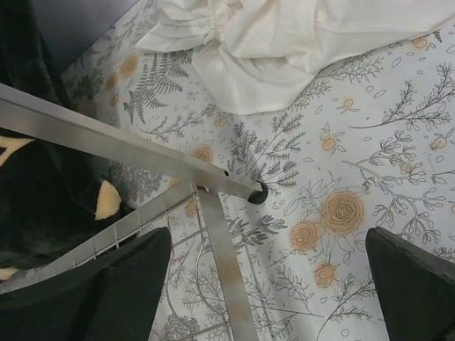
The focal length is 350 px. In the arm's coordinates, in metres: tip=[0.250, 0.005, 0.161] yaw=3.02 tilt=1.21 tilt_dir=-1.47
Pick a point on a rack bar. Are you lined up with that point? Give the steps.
Rack bar: pixel (14, 110)
Going straight down, the gripper lands at: (369, 258)
Error right in the image: about -0.099 m
Error up in the image: about 0.056 m
Image right, in the arm's axes = (cos(yaw), sin(yaw)) = (cos(3.02), sin(3.02)) = (-0.993, 0.121)
Image up, in the arm's axes = (-sin(yaw), cos(yaw)) = (-0.121, -0.993)
Move = error right * image right + error up * image up = -0.099 * (-0.993, 0.121) + 0.056 * (-0.121, -0.993) = (0.092, -0.068) m
New position = tip + move = (0.250, 0.005) + (0.092, -0.068) = (0.342, -0.063) m
Length of the move = sqrt(0.092^2 + (-0.068)^2) = 0.114 m
Lined up (within 0.02 m)? 0.114 >= 0.02, so no
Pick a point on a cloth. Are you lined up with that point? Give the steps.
Cloth: pixel (262, 33)
Going straight down, the gripper lands at: (369, 258)
Error right in the image: about -0.076 m
Error up in the image: about 0.221 m
Image right, in the arm's axes = (cos(yaw), sin(yaw)) = (cos(3.02), sin(3.02)) = (-0.993, 0.121)
Image up, in the arm's axes = (-sin(yaw), cos(yaw)) = (-0.121, -0.993)
Move = error right * image right + error up * image up = -0.076 * (-0.993, 0.121) + 0.221 * (-0.121, -0.993) = (0.049, -0.229) m
New position = tip + move = (0.250, 0.005) + (0.049, -0.229) = (0.299, -0.224) m
Length of the move = sqrt(0.049^2 + (-0.229)^2) = 0.234 m
Lined up (within 0.02 m)? 0.234 >= 0.02, so no
